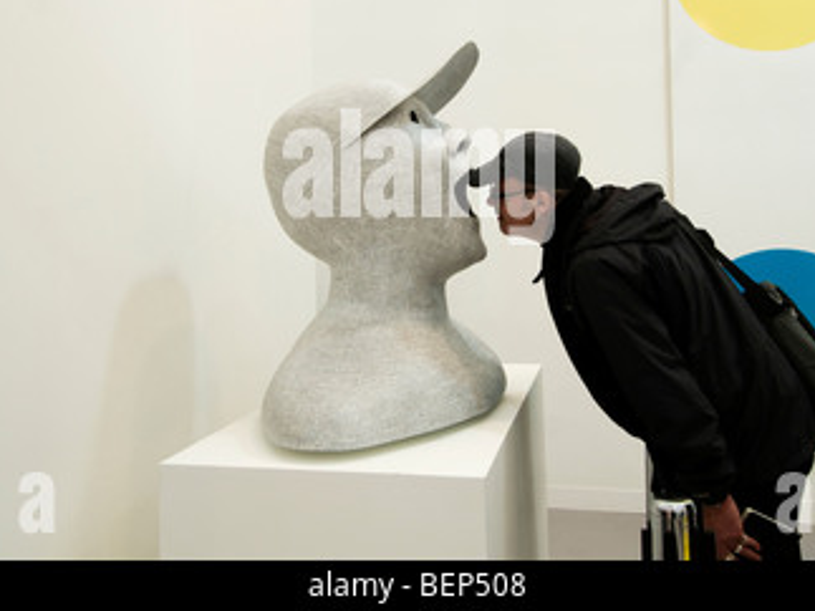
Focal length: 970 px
Depth to the grey sculpture located at [379, 266], please.
a) 4.03 m
b) 2.82 m
c) 1.97 m
d) 5.76 m
c
